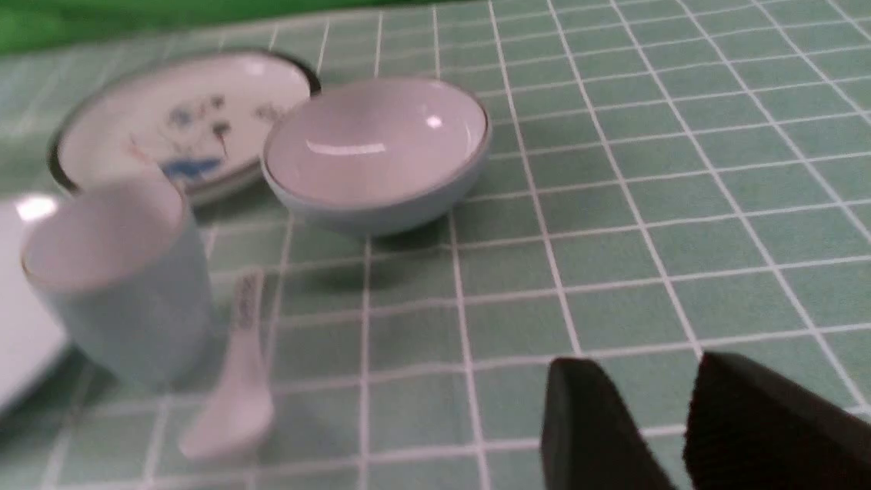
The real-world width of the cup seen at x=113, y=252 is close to 7 cm.
